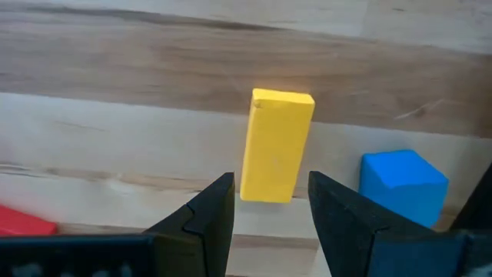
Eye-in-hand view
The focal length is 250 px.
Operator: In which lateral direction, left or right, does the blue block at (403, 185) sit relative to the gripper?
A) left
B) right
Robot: B
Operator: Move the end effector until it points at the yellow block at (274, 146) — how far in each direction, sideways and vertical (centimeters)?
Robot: 0.2 cm to the right, 0.9 cm up
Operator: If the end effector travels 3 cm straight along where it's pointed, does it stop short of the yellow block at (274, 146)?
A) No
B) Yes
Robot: A
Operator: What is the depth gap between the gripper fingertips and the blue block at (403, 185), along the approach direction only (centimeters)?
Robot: 0.8 cm
